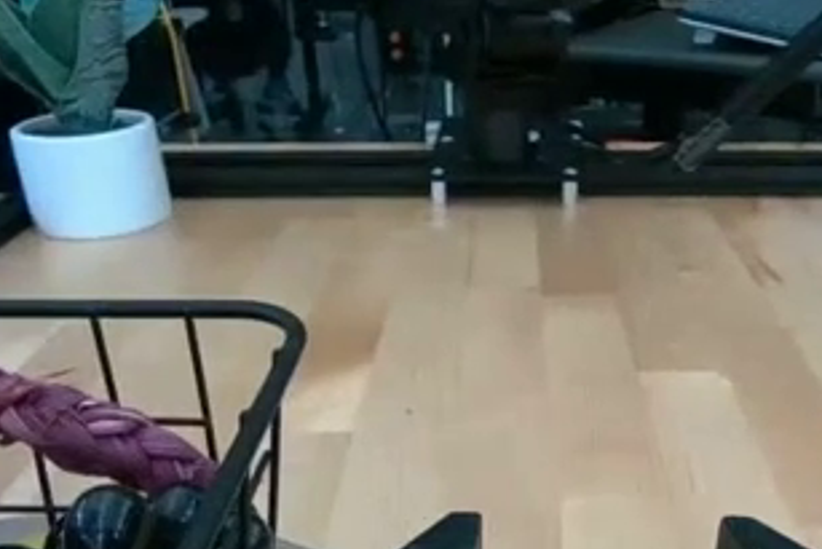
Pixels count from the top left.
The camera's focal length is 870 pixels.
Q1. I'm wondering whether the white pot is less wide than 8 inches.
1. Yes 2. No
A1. 1. Yes

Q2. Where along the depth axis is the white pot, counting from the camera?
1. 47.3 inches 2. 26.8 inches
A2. 2. 26.8 inches

